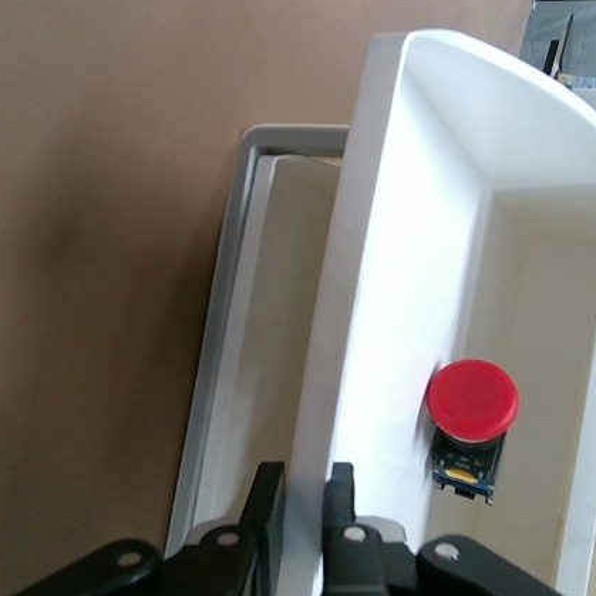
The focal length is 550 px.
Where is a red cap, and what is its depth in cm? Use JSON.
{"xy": [472, 397], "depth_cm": 23.7}
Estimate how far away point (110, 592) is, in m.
0.101
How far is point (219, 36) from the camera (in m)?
0.306
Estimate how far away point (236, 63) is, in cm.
32.4
